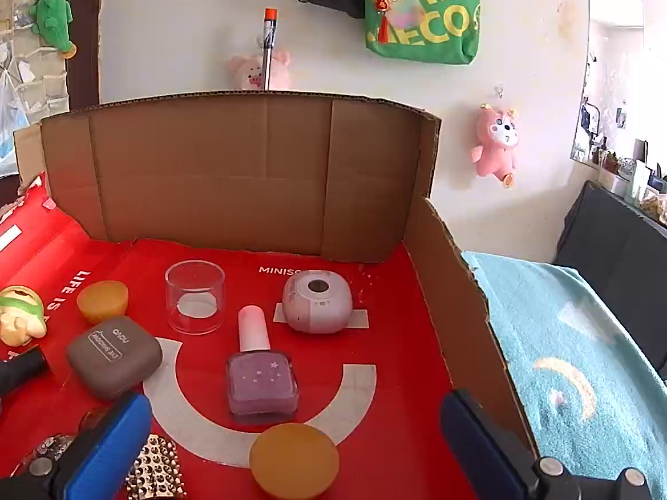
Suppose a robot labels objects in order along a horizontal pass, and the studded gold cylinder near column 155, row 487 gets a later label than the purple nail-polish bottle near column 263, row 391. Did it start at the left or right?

Right.

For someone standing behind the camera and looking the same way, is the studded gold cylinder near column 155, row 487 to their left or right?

Left.

